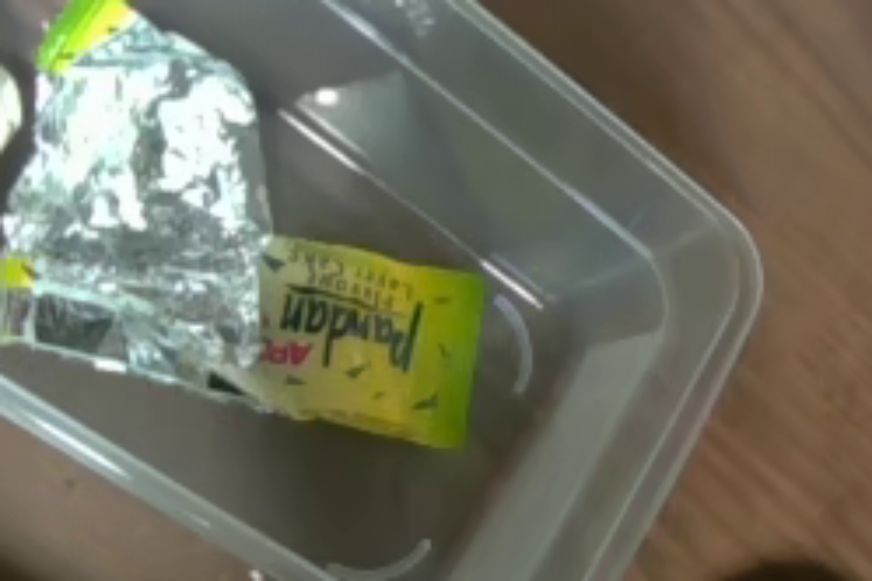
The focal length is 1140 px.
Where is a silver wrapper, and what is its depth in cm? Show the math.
Location: (141, 194)
Edges: (126, 370), (152, 25)
Apparent size = √((152 − 126)² + (370 − 25)²) = 346 px
True size ≈ 8.8 cm
Depth = focal length × true size ÷ apparent size = 1140 × 8.8 ÷ 346 = 29.0 cm
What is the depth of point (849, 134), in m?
0.435
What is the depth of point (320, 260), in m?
0.329
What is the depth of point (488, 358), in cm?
35.7
